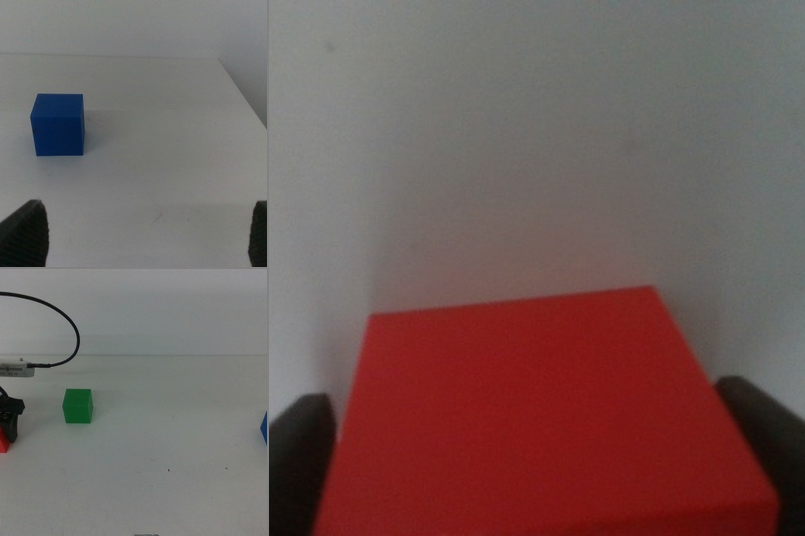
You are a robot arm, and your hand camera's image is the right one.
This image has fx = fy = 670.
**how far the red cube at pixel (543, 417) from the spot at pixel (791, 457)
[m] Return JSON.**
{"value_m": 0.033}

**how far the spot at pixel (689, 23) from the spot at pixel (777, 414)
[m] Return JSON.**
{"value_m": 0.062}

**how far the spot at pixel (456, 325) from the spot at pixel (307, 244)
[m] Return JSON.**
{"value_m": 0.029}

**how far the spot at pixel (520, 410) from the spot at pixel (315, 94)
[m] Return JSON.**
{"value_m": 0.059}

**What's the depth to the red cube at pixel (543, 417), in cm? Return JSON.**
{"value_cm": 9.5}

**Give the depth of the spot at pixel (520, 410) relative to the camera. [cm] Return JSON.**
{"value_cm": 9.6}

